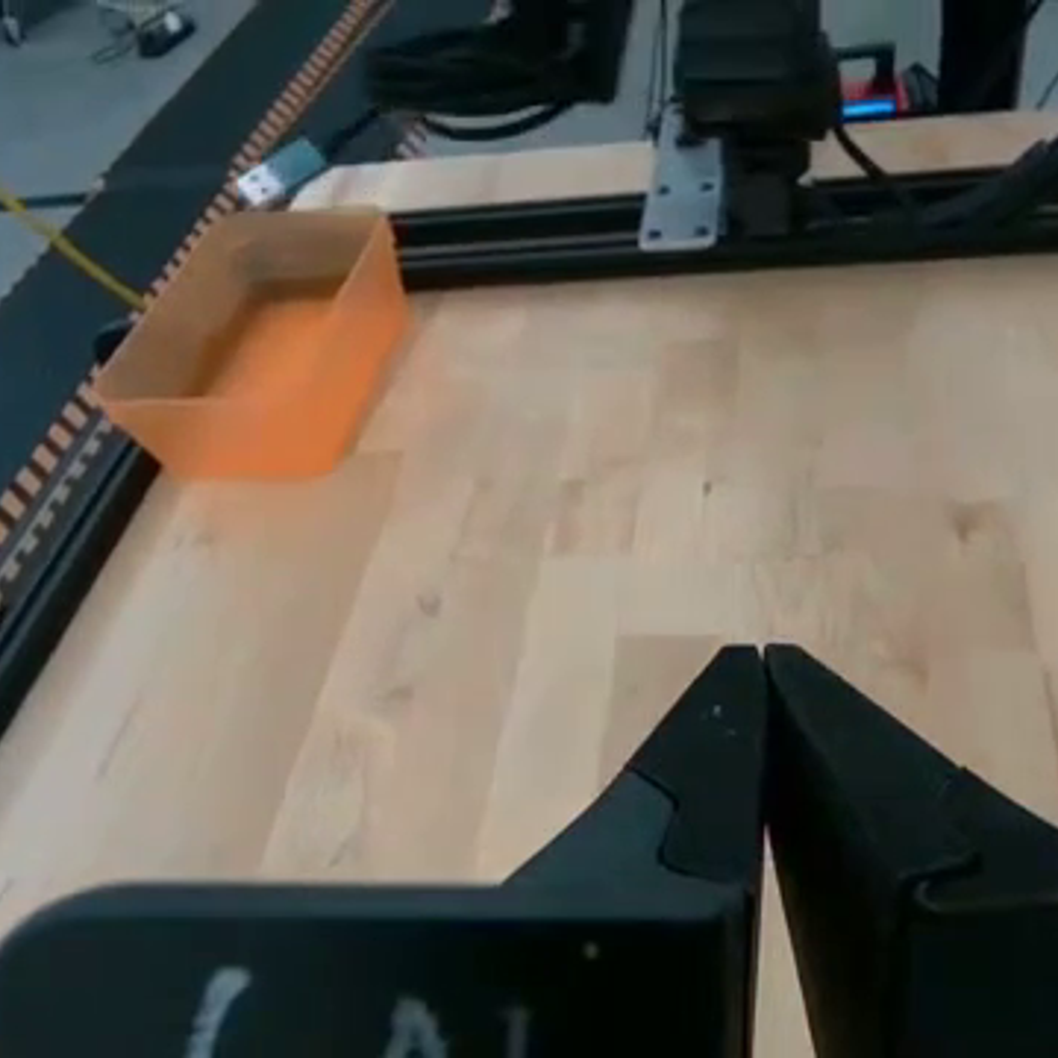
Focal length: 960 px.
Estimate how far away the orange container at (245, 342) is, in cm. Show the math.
Actual size ~ 20.3 cm
Edge pixels: (177, 475), (370, 211)
Apparent size = sqrt((370 - 177)**2 + (475 - 211)**2) = 327 px
Depth = focal length * actual size / apparent size = 960 * 20.3 / 327 = 59.6 cm
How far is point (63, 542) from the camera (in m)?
0.513
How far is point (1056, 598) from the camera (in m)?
0.428
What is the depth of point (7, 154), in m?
2.941
